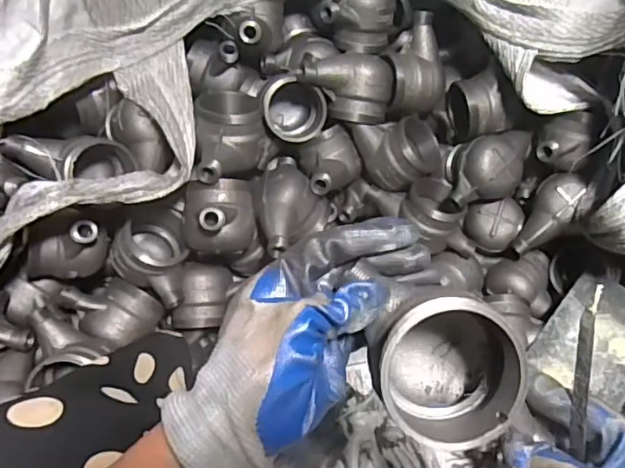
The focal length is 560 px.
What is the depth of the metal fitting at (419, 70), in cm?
74.8
